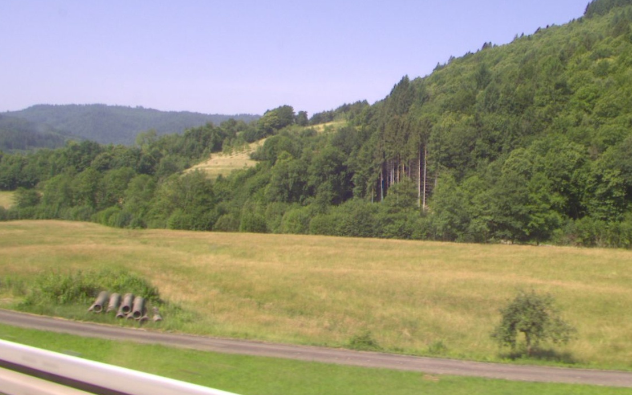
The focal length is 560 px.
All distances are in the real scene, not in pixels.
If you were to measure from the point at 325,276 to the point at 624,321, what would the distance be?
1318 inches

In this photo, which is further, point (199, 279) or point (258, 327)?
point (199, 279)

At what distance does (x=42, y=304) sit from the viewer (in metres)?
43.5

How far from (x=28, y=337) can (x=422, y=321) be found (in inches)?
1142

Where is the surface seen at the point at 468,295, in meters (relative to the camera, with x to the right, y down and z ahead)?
(14.82, 9.22, 53.07)

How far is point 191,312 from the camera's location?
4760cm

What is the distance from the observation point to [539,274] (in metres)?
71.9

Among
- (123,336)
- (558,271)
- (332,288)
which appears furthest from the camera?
(558,271)

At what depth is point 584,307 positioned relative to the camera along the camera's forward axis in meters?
47.8

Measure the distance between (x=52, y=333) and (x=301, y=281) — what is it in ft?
99.2

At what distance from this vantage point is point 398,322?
47.9m

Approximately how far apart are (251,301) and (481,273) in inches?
1227

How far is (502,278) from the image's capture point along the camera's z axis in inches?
2446

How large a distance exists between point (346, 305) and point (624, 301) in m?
26.2

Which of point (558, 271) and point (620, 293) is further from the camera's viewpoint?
point (558, 271)

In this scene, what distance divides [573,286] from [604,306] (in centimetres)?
1015

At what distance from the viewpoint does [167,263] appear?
81950 millimetres

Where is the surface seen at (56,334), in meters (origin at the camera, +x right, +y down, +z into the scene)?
(-16.31, 8.43, 37.82)

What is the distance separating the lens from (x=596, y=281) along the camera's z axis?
64.2m

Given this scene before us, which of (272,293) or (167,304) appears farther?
(272,293)

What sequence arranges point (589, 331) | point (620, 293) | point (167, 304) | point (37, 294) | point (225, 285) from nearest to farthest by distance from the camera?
point (589, 331) < point (37, 294) < point (167, 304) < point (620, 293) < point (225, 285)

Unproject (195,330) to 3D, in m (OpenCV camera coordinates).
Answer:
(-8.07, 8.76, 39.29)

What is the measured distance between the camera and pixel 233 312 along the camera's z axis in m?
52.6
